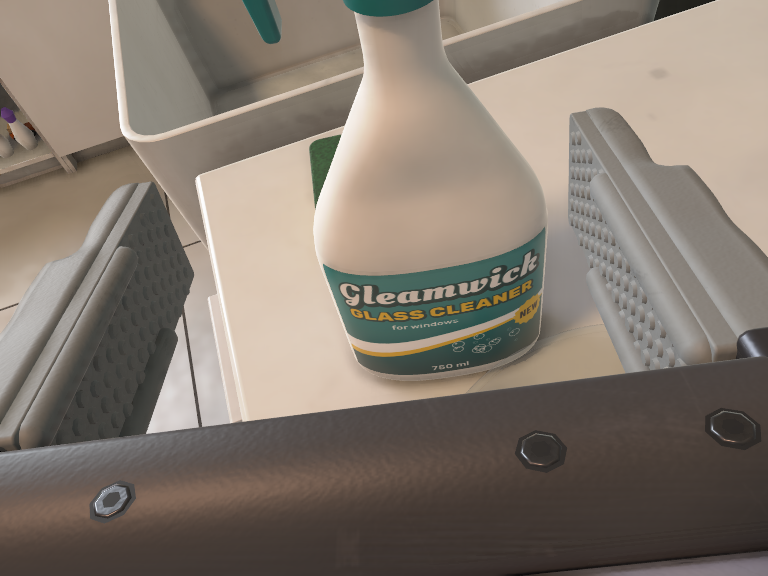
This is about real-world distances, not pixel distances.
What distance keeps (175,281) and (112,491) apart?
0.090 m

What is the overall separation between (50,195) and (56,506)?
204.5cm

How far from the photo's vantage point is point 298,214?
0.443 meters

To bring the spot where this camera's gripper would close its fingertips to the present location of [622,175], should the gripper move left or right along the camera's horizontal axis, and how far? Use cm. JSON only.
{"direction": "right", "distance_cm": 4.7}

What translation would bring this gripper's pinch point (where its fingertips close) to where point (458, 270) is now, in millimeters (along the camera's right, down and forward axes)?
(36, 14, 119)

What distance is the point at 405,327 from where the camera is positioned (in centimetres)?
30.3

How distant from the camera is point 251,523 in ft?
0.197

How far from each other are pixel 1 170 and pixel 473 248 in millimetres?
1962

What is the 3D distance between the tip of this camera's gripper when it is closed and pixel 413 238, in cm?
10.7

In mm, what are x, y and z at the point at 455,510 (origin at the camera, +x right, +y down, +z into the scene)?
(6, 20, 58)

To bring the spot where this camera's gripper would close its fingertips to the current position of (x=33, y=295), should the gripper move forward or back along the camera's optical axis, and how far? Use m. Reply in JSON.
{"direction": "back", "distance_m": 0.036}

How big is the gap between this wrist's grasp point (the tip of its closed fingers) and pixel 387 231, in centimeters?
10.4

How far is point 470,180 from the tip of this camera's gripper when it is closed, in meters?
0.101

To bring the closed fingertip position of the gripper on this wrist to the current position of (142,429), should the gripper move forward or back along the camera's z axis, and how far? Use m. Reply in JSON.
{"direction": "back", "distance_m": 0.032}

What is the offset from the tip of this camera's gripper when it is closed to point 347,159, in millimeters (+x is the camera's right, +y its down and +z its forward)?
(-10, -28, 91)

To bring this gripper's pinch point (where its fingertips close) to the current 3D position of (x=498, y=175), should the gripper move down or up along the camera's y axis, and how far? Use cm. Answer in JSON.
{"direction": "up", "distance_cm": 2.3}

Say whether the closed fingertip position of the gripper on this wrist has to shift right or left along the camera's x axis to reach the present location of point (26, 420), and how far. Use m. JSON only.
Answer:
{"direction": "left", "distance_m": 0.047}

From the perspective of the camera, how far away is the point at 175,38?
96.0 cm

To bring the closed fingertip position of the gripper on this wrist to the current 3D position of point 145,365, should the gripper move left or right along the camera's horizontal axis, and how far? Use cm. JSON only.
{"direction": "left", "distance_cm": 4.5}

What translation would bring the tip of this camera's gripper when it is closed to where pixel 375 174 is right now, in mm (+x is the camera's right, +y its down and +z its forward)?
(1, -21, 87)
